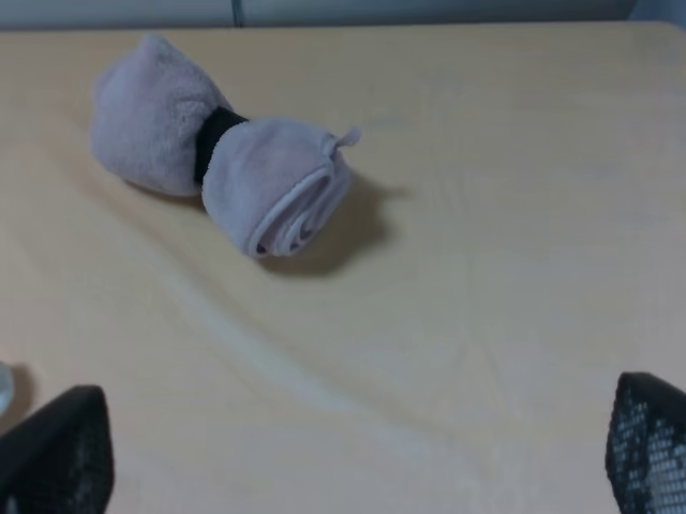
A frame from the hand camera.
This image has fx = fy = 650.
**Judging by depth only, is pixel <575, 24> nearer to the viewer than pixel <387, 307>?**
nope

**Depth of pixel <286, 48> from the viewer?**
approximately 55.5 centimeters

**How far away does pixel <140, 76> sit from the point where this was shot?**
approximately 42.3 centimeters

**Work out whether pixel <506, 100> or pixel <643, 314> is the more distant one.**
pixel <506, 100>

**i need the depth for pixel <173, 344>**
approximately 43.6 centimeters

